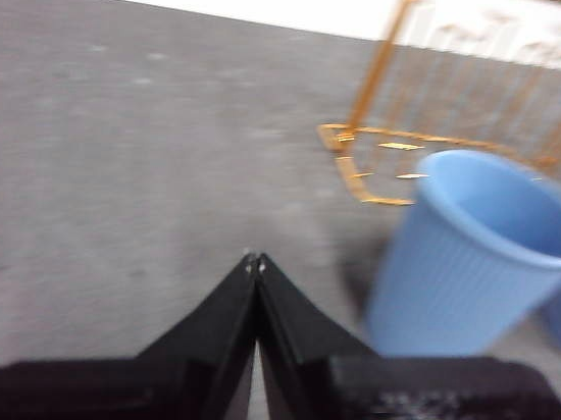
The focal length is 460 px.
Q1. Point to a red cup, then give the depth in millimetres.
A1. No red cup in view, so I can't say.

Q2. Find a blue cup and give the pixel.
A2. column 473, row 256

